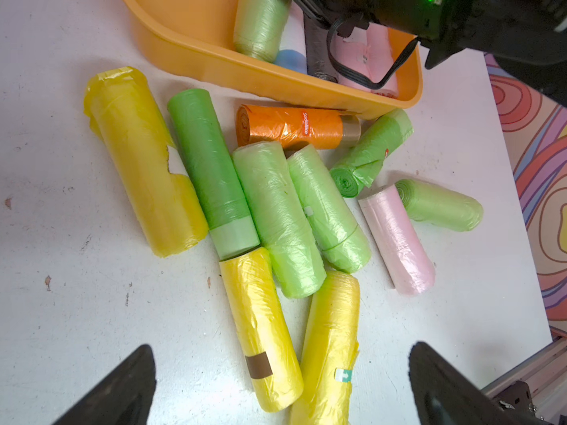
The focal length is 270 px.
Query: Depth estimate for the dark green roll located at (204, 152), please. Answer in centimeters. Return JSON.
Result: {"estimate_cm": 24.0}
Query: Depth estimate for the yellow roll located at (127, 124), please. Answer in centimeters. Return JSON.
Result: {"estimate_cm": 20.8}
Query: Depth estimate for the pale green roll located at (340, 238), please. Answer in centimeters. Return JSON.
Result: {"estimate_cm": 28.2}
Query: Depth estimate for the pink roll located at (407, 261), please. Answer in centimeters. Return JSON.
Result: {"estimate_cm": 32.4}
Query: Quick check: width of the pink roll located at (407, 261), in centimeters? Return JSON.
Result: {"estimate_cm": 4.6}
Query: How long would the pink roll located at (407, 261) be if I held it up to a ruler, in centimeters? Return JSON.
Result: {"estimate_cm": 12.6}
